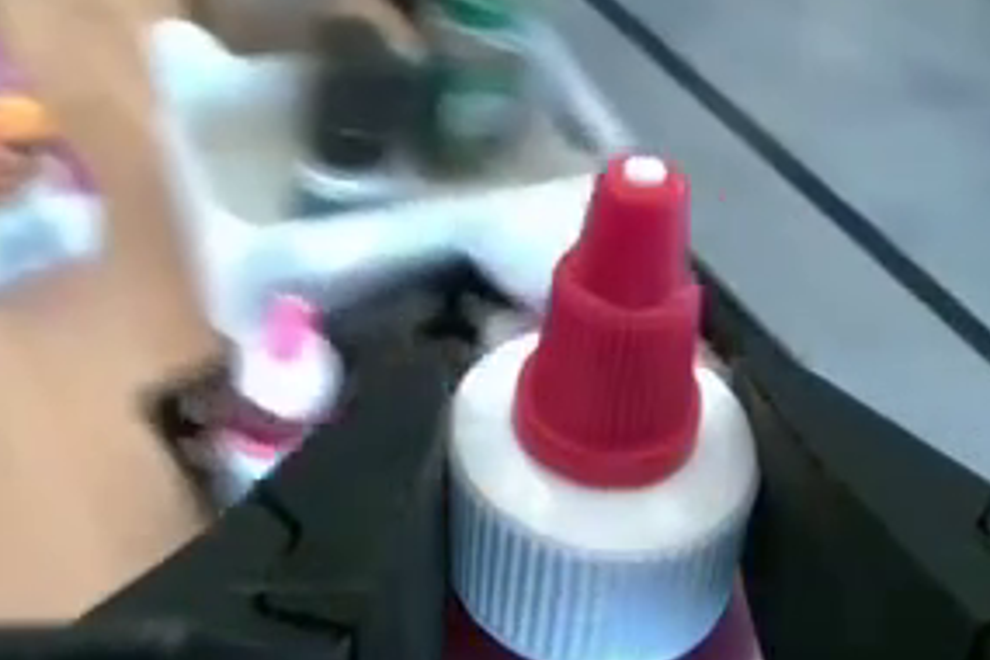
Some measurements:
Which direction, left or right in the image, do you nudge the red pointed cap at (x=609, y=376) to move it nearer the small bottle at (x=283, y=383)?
left
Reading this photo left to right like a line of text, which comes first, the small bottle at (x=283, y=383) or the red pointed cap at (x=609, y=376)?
the small bottle
